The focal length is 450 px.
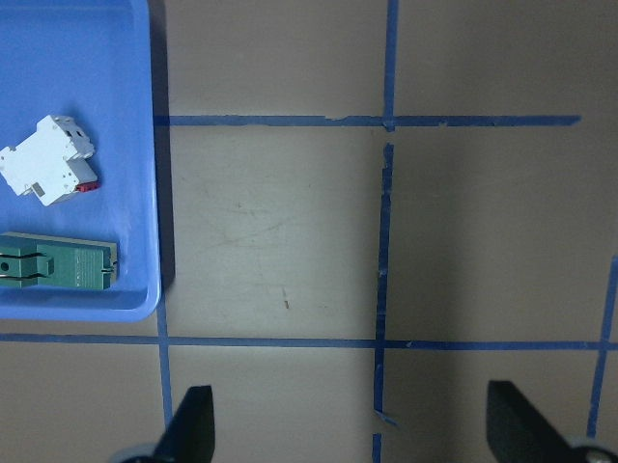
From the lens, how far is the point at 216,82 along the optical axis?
436mm

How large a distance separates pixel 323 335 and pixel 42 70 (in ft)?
1.29

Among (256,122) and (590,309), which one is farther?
(590,309)

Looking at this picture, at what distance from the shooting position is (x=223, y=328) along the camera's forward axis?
492mm

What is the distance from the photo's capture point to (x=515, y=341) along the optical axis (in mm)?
484

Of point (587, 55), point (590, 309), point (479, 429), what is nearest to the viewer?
point (587, 55)

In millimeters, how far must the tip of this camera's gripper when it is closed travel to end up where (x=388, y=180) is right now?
317

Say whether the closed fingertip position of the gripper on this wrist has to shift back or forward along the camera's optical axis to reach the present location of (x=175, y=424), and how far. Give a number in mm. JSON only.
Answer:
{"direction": "back", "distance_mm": 40}

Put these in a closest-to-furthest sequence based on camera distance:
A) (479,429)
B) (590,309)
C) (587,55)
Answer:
(587,55)
(590,309)
(479,429)

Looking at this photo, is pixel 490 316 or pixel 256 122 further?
pixel 490 316

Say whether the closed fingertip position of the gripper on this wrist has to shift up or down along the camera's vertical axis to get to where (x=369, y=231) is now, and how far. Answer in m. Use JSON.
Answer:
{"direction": "up", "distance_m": 0.058}

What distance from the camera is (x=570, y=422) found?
50.2 cm

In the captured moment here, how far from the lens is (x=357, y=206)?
18.04 inches

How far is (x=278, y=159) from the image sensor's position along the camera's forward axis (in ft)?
1.48

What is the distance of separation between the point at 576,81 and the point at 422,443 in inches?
16.45

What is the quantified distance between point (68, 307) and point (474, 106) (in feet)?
1.51

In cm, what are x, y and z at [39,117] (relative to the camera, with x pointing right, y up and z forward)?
(-27.5, 11.4, 44.7)

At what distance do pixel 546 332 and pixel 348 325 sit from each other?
213 mm

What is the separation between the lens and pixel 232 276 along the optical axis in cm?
47.9

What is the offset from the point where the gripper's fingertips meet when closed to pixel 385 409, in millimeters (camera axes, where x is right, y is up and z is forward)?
(70, -145, 346)

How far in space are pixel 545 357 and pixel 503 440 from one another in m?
0.41

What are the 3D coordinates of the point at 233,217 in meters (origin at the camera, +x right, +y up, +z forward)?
(-0.083, 0.014, 0.465)

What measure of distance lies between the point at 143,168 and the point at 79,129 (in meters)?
0.08

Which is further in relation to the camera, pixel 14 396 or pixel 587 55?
pixel 14 396

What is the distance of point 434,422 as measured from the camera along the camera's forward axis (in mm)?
508

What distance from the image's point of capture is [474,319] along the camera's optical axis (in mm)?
480

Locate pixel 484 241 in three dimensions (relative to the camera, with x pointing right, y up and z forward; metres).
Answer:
(0.177, -0.011, 0.462)
